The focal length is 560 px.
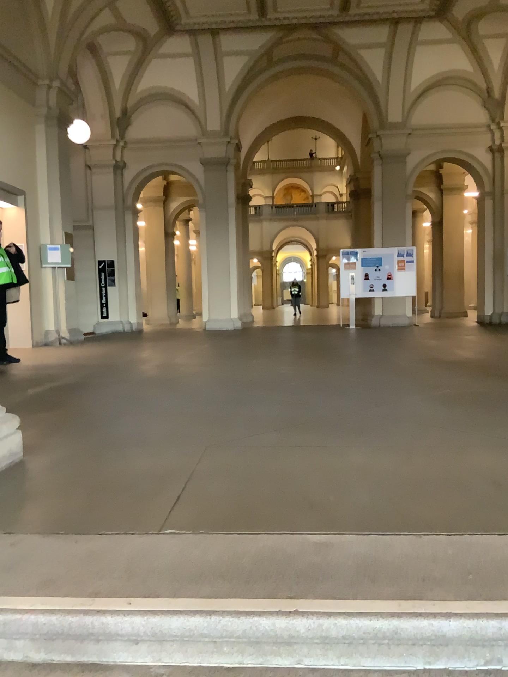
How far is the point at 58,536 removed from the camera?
5.59 ft

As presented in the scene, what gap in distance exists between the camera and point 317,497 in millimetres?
2010

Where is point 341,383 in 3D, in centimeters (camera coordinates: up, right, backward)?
(-41, 69, -441)

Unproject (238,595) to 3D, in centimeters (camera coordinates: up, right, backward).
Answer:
(-63, -4, -136)

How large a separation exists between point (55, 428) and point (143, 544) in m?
1.72

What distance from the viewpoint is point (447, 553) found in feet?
5.09

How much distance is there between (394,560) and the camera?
1516 millimetres

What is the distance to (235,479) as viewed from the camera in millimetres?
2238

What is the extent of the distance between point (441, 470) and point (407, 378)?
2.37m

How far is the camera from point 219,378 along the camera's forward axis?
4.82m

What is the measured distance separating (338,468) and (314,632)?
1.07 m

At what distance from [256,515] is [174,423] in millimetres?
1486

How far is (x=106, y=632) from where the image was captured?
1343 mm

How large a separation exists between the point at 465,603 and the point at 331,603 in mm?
313

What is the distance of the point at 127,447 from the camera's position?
2.75m

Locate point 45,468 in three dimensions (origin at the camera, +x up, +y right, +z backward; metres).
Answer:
(-0.59, -0.89, -2.42)

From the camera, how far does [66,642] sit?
1.36 m
